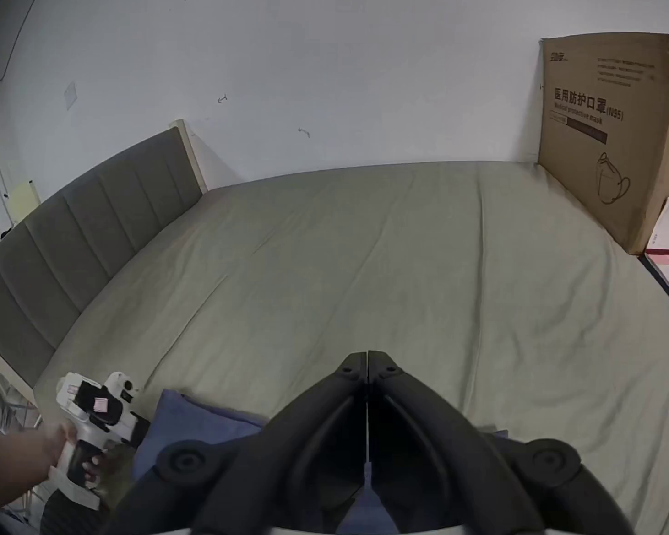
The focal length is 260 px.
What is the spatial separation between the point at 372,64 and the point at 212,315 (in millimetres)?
896

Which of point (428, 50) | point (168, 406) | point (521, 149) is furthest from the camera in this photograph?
point (521, 149)

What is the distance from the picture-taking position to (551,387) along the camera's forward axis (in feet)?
0.735

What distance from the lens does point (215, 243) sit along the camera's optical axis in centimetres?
68.8

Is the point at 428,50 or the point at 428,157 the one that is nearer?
the point at 428,50

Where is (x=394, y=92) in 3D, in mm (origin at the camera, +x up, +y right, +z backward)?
(612, 195, -754)

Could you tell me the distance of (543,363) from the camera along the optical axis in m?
0.251

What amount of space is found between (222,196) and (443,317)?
100.9 cm

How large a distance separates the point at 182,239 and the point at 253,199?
0.956ft

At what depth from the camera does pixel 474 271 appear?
40.8 centimetres

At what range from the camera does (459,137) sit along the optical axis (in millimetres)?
798

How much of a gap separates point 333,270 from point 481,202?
418mm

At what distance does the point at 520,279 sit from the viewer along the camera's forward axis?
36.6cm

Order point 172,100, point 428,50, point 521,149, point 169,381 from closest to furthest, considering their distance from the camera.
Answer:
point 169,381 → point 428,50 → point 521,149 → point 172,100

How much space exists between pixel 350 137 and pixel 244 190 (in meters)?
0.478

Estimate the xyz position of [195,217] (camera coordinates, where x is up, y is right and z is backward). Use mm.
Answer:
(184, -545, -914)

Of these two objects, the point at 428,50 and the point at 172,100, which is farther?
the point at 172,100

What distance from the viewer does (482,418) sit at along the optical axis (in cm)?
23.2

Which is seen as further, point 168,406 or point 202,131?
point 202,131

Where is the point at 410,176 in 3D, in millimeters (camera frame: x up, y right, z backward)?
(293, 245, -781)

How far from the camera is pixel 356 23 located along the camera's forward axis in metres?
0.613

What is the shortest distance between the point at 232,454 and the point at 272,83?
108.8 centimetres

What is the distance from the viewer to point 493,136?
756mm
